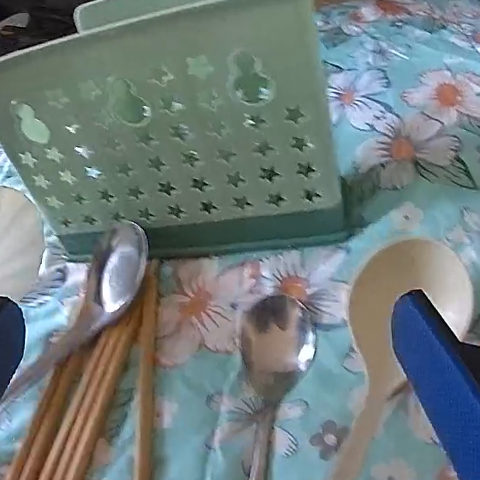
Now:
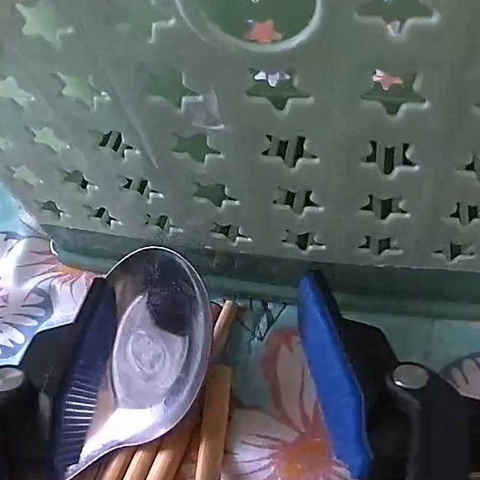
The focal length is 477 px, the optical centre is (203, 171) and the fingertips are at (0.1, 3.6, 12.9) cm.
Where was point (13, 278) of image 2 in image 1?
[45, 266]
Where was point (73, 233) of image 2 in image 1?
[75, 236]
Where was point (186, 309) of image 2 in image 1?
[132, 253]
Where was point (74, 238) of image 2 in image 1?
[75, 240]
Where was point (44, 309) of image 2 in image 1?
[61, 280]
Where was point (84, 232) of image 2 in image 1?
[81, 234]
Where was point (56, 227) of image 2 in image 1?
[66, 235]
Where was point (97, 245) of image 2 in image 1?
[86, 242]
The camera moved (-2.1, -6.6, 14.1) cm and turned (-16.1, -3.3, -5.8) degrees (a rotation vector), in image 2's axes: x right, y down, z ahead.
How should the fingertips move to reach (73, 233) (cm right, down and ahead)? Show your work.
In image 1: (75, 236)
Lens distortion: small
With the camera's turn undone = (75, 236) rotated by (16.1, 3.3, 5.8) degrees = (105, 89)
Parallax in y = 89 − 233 = -144 px
Pixels from centre = 89 − 171 = -82 px
Depth = (focal length × move down − pixels from centre × move ahead) ÷ parallax = (477 × (-6.6) − (-82) × 14.1) ÷ (-144) = (-3148.2 − (-1156.2)) ÷ (-144) = -1992 ÷ (-144) = 13.8 cm
Right of the camera = (x − centre x) × depth ÷ focal length = (73 − 203) × 13.8 ÷ 477 = -3.8 cm
Down from the camera = (y − centre y) × depth ÷ focal length = (233 − 171) × 13.8 ÷ 477 = 1.8 cm
Offset = (right, down, depth) − fingertips = (-3.8, 1.8, 13.8) − (0.1, 3.6, 12.9) = (-3.9, -1.8, 0.9) cm
If I closed now, would that point be between the fingertips? maybe
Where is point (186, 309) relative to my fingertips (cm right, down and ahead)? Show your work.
In image 1: (132, 253)
Lens distortion: small
With the camera's turn undone = (132, 253) rotated by (16.1, 3.3, 5.8) degrees = (159, 112)
Parallax in y = 112 − 309 = -197 px
Pixels from centre = 112 − 171 = -59 px
Depth = (focal length × move down − pixels from centre × move ahead) ÷ parallax = (477 × (-6.6) − (-59) × 14.1) ÷ (-197) = (-3148.2 − (-831.9)) ÷ (-197) = -2316.3 ÷ (-197) = 11.8 cm
Right of the camera = (x − centre x) × depth ÷ focal length = (186 − 203) × 11.8 ÷ 477 = -0.4 cm
Down from the camera = (y − centre y) × depth ÷ focal length = (309 − 171) × 11.8 ÷ 477 = 3.4 cm
Offset = (right, down, depth) − fingertips = (-0.4, 3.4, 11.8) − (0.1, 3.6, 12.9) = (-0.5, -0.2, -1.1) cm
If I closed now, would that point be between the fingertips? yes
